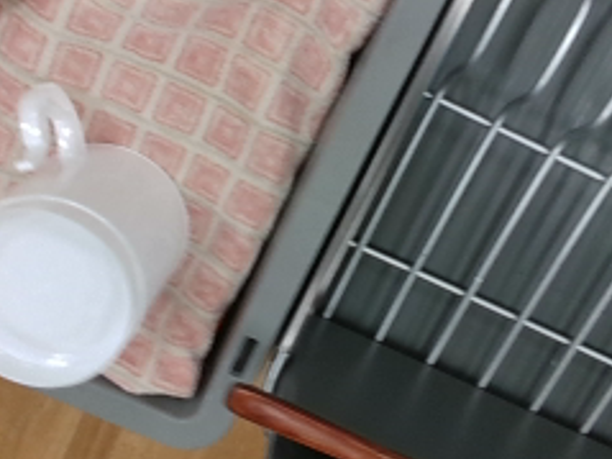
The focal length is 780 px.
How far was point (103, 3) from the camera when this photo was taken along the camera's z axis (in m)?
0.30

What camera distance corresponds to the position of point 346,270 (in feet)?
1.31

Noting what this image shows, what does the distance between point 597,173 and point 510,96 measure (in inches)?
2.30

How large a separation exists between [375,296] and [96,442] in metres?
0.21

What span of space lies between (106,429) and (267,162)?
0.26 metres

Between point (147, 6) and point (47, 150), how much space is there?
6.6cm

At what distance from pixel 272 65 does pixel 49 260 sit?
0.11 metres

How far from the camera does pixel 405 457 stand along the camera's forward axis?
30.4 cm

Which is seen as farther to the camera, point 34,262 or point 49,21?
point 49,21

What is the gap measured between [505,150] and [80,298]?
0.716 feet

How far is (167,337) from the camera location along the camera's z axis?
35.0cm

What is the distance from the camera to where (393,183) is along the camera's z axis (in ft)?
1.25

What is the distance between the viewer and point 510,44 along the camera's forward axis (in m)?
0.37

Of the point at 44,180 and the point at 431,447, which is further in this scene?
the point at 431,447

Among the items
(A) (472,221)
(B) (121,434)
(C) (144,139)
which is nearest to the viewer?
(C) (144,139)

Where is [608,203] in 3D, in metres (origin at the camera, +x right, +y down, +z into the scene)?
(0.153, -0.013, 0.393)

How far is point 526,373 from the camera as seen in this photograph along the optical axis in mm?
424

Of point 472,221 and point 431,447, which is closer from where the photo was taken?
point 431,447

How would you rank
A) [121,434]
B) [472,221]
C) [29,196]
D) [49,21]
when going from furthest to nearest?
[121,434], [472,221], [49,21], [29,196]

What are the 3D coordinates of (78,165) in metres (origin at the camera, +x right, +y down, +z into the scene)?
(-0.088, -0.025, 0.306)

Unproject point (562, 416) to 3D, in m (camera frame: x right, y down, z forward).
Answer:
(0.139, 0.102, 0.429)

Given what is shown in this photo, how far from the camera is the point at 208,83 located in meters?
0.32

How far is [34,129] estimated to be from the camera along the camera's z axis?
0.948ft
